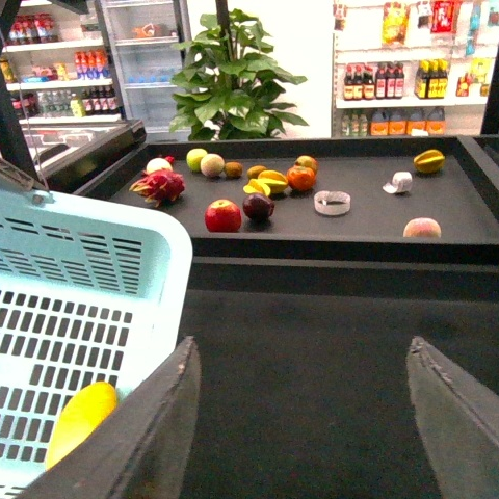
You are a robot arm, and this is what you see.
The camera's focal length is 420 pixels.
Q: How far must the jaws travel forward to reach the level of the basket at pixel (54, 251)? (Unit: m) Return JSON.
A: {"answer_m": 0.278}
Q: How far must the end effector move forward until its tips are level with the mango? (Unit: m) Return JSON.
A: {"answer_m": 0.182}
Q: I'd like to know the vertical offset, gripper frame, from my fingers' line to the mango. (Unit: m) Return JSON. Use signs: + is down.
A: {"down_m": 0.263}
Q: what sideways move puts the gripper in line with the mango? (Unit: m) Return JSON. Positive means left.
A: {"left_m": 0.178}
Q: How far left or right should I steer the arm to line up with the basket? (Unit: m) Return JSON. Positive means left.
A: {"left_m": 0.213}
